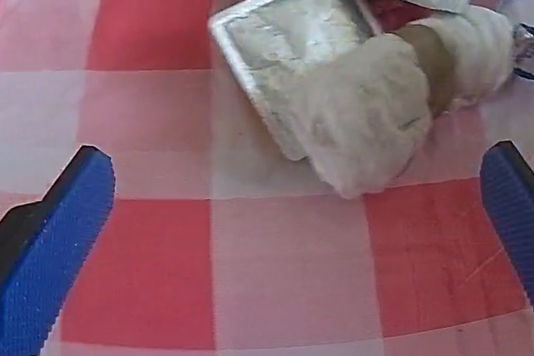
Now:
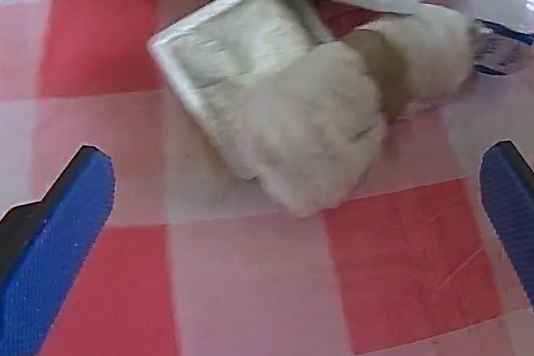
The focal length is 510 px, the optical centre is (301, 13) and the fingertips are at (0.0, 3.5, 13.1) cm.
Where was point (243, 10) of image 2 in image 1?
out of view
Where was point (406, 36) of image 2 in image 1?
[457, 34]
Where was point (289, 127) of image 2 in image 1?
[344, 111]
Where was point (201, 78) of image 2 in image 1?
[256, 60]
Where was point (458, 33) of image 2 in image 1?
[503, 36]
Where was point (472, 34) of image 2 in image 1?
[515, 38]
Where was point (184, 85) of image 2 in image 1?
[239, 66]
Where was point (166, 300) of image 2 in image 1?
[205, 274]
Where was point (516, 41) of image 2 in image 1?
out of view
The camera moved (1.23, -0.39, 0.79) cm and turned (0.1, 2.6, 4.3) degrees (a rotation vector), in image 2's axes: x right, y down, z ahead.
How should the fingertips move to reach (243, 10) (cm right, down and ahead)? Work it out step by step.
Match in image 1: out of view, so can't triangulate
Estimated depth ≈ 19.7 cm
Right of the camera = (x - centre x) * depth / focal length = (243 - 301) * 19.7 / 510 = -2.2 cm
Down from the camera = (y - centre y) * depth / focal length = (10 - 13) * 19.7 / 510 = -0.1 cm
From the fingertips = (right, down, depth) - fingertips = (-2.2, -0.1, 19.7) - (0.0, 3.5, 13.1) = (-2.2, -3.6, 6.6) cm
Would closing now pinch that exact spot? no
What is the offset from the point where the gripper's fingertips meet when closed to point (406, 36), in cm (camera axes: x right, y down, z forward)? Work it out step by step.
Match in image 1: (457, 34)
Lens distortion: too large to triangulate
Estimated depth ≈ 17.5 cm
Right of the camera = (x - centre x) * depth / focal length = (406 - 301) * 17.5 / 510 = 3.6 cm
Down from the camera = (y - centre y) * depth / focal length = (36 - 13) * 17.5 / 510 = 0.8 cm
From the fingertips = (right, down, depth) - fingertips = (3.6, 0.8, 17.5) - (0.0, 3.5, 13.1) = (3.6, -2.7, 4.4) cm
Would closing now pinch that exact spot? no
